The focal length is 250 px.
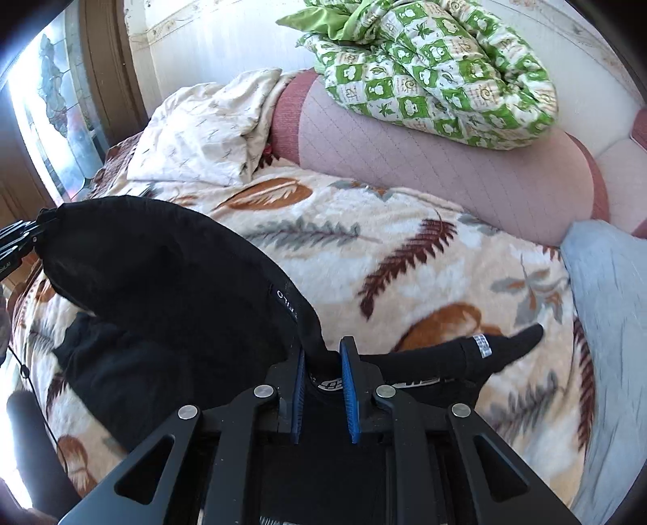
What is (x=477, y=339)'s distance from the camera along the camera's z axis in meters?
0.141

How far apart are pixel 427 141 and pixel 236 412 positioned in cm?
43.7

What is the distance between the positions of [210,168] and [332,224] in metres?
0.280

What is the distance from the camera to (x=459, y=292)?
28.0 centimetres

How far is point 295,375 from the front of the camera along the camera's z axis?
85 mm

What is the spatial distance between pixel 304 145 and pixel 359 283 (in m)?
0.318

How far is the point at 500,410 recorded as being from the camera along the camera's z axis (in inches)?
7.21

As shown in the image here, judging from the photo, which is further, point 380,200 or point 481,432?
point 380,200

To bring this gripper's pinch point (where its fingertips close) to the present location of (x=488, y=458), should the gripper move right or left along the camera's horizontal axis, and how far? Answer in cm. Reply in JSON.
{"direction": "right", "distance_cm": 4.6}

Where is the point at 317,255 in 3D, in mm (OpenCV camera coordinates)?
(-3, -30, 325)

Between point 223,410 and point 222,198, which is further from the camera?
point 222,198

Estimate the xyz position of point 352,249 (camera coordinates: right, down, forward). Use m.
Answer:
(0.043, -0.039, 0.328)

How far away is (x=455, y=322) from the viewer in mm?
257

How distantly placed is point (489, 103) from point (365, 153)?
9.80 inches

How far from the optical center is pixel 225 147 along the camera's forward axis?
41.2 centimetres

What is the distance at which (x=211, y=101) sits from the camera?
0.415m

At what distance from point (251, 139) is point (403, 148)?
0.300m

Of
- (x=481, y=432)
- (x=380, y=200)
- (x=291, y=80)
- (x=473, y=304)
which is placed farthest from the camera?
(x=291, y=80)

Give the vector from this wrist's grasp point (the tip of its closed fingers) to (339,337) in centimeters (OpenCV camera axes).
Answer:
(1.9, 2.6, 12.6)

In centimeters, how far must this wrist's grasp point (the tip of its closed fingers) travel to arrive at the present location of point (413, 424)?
7.5

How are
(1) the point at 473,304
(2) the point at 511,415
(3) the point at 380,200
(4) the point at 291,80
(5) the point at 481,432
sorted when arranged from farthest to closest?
(4) the point at 291,80, (3) the point at 380,200, (1) the point at 473,304, (2) the point at 511,415, (5) the point at 481,432

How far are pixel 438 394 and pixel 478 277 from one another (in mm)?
232

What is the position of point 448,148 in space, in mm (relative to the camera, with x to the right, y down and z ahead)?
(213, -217, 330)

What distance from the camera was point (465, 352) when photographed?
136mm

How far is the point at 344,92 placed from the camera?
31.8cm

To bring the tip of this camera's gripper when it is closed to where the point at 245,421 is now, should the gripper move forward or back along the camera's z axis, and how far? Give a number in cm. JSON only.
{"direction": "back", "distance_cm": 6.9}

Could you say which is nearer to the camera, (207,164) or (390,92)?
(390,92)
